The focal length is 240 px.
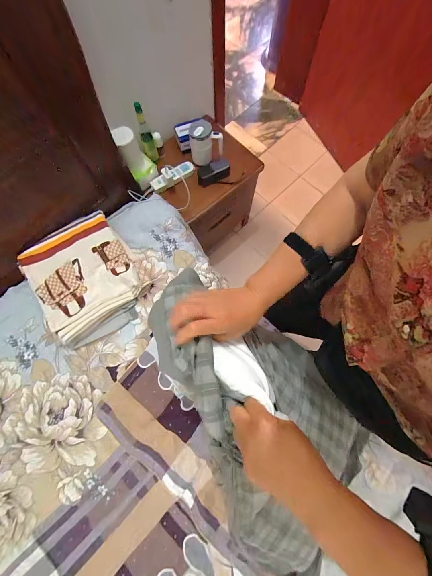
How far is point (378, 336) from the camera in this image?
1.012 ft

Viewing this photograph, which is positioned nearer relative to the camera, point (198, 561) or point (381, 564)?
point (381, 564)

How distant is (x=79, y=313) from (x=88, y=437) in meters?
0.362

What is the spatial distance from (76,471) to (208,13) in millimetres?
1332

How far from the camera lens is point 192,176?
1.016m

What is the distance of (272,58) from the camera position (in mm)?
2052

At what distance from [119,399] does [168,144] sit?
988 millimetres

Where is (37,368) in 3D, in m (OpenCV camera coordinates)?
(-0.560, 0.251, 0.751)

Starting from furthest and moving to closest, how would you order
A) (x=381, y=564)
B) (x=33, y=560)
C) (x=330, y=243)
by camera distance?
(x=33, y=560) > (x=330, y=243) > (x=381, y=564)

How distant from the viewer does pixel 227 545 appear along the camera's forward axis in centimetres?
61.0

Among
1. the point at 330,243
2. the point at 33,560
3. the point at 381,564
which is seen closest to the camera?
the point at 381,564

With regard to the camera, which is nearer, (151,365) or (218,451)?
(218,451)

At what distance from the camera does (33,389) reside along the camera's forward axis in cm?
73.7

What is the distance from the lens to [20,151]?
2.229 ft

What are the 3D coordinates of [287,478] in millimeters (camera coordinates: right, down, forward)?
(76, 203, 256)

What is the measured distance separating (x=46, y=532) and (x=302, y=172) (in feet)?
6.615

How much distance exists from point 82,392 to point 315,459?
708 millimetres

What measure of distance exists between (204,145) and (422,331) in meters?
0.982

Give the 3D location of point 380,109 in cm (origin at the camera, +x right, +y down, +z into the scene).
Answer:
(77.3, -84.1, 112.7)

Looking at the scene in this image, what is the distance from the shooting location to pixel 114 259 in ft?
2.543

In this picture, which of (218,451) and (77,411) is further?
(77,411)

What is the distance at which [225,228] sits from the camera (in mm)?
1426

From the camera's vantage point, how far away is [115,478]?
0.670 meters
